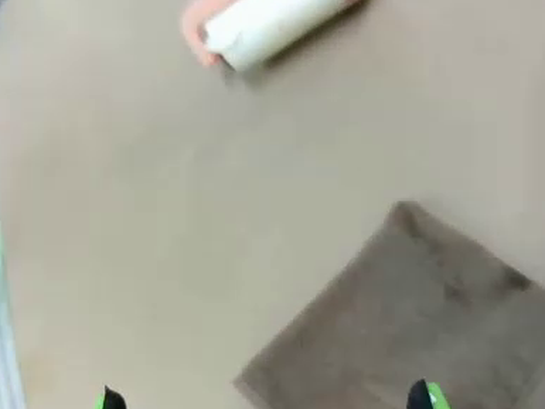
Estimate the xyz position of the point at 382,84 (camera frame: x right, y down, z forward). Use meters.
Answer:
(0.079, -0.087, 0.361)

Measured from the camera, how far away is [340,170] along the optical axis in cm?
35.3

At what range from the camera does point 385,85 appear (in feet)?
1.179

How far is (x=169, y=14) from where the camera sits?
19.34 inches

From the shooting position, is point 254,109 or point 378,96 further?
point 254,109

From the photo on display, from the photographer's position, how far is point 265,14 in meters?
0.364

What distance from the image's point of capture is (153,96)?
45.9cm

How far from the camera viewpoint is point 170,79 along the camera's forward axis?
45.7cm

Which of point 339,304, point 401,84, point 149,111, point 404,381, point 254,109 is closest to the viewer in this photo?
point 404,381

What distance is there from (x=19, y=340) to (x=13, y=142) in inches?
9.26

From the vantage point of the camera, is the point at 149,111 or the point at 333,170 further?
the point at 149,111

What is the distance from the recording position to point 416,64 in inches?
13.97

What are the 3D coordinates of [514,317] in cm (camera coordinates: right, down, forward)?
(13.5, 6.0, 26.1)

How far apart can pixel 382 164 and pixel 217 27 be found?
158 millimetres

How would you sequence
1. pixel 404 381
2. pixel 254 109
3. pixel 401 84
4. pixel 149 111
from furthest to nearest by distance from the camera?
pixel 149 111, pixel 254 109, pixel 401 84, pixel 404 381

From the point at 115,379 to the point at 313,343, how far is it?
0.567ft

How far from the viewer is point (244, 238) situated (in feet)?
1.208

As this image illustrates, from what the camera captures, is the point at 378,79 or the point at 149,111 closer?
the point at 378,79

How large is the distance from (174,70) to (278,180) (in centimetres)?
16.6

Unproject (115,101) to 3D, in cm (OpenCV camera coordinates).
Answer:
(-15.1, -10.2, 48.2)

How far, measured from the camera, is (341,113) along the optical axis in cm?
36.7

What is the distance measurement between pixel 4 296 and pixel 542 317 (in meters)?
0.681

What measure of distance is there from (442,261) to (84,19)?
19.30 inches
